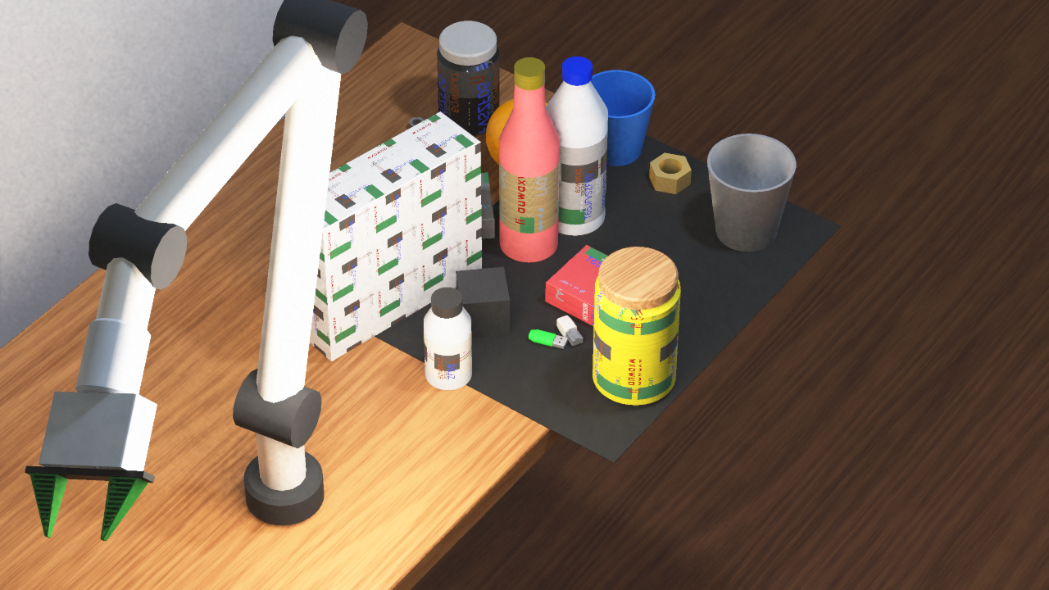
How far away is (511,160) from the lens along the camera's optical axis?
8.975ft

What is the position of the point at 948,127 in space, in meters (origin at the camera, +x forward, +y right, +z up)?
(4.087, 0.625, 0.247)

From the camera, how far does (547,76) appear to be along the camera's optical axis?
164.19 inches

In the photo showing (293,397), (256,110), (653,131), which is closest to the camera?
(256,110)

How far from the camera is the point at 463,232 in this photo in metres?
2.753

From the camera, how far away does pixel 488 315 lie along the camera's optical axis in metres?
2.726

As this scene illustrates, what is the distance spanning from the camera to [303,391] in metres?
2.486

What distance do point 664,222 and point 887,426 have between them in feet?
2.906

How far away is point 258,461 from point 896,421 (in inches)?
52.32

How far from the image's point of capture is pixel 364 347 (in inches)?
107.73

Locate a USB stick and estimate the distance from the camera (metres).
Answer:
(547,338), 2.731 metres

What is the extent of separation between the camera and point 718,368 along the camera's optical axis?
12.227 feet

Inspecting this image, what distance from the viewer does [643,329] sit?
2600 mm

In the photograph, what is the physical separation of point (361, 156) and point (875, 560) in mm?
1109

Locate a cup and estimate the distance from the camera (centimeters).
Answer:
(749, 188), 286.1 centimeters

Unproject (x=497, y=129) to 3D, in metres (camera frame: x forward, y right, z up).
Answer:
(2.878, -0.028, 0.172)

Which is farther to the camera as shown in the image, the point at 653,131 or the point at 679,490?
the point at 653,131

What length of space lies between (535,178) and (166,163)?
1.872 ft

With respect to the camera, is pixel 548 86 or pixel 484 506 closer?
pixel 484 506
